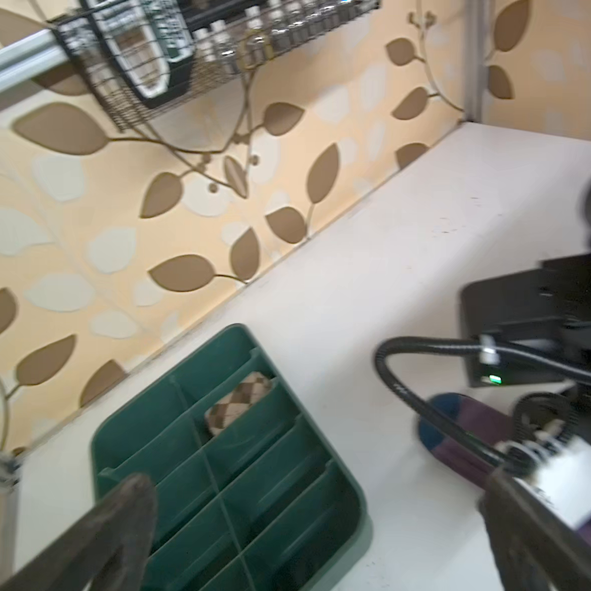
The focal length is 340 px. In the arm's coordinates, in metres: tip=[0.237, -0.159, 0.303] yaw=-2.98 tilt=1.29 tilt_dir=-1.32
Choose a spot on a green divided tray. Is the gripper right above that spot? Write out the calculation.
Green divided tray: at (277, 471)
Going straight down, the gripper lands: below the picture
Error right in the picture ≈ -0.129 m
Error up in the picture ≈ 0.120 m
Picture right, in the arm's axes = (cos(yaw), sin(yaw)) = (cos(-2.98), sin(-2.98)) = (-0.987, -0.161)
Picture up, in the arm's axes = (-sin(yaw), cos(yaw)) = (0.161, -0.987)
Move = error right × picture right + error up × picture up = -0.129 × (-0.987, -0.161) + 0.120 × (0.161, -0.987) = (0.147, -0.098) m
Target = tip + move = (0.237, -0.159) + (0.147, -0.098) = (0.384, -0.257) m
Distance to move = √(0.147² + (-0.098)²) = 0.177 m
Lined up (within 0.02 m)? 0.177 ≥ 0.02, so no
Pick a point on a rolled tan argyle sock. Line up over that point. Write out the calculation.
Rolled tan argyle sock: at (238, 400)
Going straight down, the gripper lands: below the picture
Error right in the picture ≈ -0.175 m
Error up in the picture ≈ 0.195 m
Picture right, in the arm's axes = (cos(yaw), sin(yaw)) = (cos(-2.98), sin(-2.98)) = (-0.987, -0.161)
Picture up, in the arm's axes = (-sin(yaw), cos(yaw)) = (0.161, -0.987)
Move = error right × picture right + error up × picture up = -0.175 × (-0.987, -0.161) + 0.195 × (0.161, -0.987) = (0.204, -0.164) m
Target = tip + move = (0.237, -0.159) + (0.204, -0.164) = (0.441, -0.323) m
Distance to move = √(0.204² + (-0.164)²) = 0.262 m
Lined up to begin with (within 0.02 m)? 0.262 ≥ 0.02, so no
